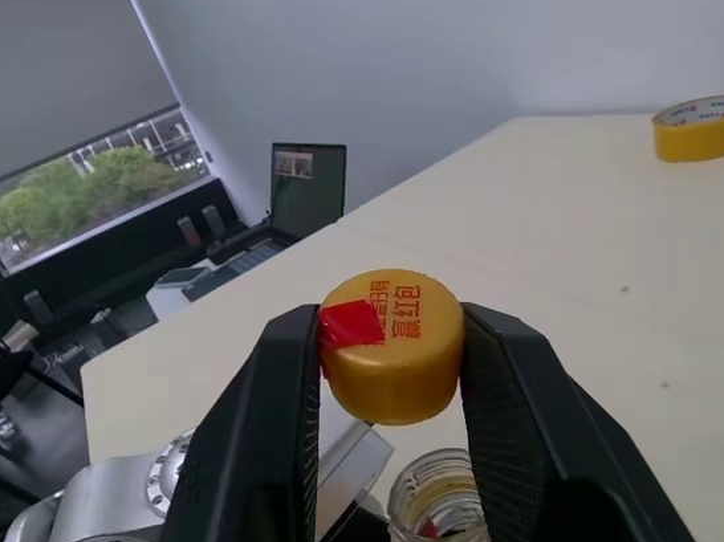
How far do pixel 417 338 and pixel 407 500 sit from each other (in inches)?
4.36

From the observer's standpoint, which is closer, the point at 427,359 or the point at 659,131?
the point at 427,359

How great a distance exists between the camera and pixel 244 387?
0.069 meters

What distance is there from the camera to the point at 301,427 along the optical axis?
64 millimetres

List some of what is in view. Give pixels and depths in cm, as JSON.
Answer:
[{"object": "yellow cap", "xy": [394, 347], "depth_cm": 8.7}]

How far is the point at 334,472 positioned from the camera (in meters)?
0.150

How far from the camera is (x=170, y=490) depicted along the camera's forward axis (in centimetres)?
21.9

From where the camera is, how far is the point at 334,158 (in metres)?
1.044

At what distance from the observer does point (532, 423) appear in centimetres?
6.5

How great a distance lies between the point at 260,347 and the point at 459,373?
39mm

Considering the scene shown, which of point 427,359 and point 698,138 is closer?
point 427,359

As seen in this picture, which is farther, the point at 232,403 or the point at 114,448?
the point at 114,448

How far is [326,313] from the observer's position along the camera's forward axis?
9.6 cm

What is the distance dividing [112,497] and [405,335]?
200 mm

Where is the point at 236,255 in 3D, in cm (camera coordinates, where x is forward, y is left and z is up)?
(117.3, 28.5, 3.6)

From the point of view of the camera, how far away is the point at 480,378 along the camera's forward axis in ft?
0.279

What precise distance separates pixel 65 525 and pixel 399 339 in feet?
0.683

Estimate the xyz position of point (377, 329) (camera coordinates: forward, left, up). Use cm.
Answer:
(9.1, -0.3, -1.0)
